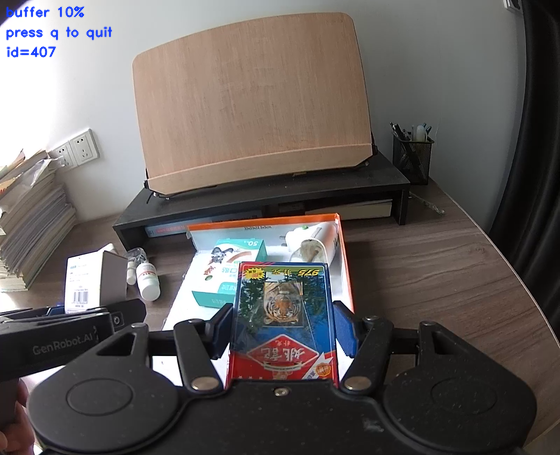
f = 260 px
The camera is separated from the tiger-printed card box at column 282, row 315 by 13.1 cm.
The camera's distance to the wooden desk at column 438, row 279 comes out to 29.4 cm.
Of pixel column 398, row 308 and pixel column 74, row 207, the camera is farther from pixel column 74, row 207.
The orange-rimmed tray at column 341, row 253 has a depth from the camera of 30.9 cm.
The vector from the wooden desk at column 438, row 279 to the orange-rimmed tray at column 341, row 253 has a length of 13.7 cm.
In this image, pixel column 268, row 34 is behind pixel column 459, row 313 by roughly 6.5 cm.
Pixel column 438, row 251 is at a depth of 33.3 cm.
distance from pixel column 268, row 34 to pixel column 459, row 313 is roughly 47.8 cm
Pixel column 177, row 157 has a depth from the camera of 40.0 cm.
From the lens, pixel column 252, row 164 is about 39.1 cm away.
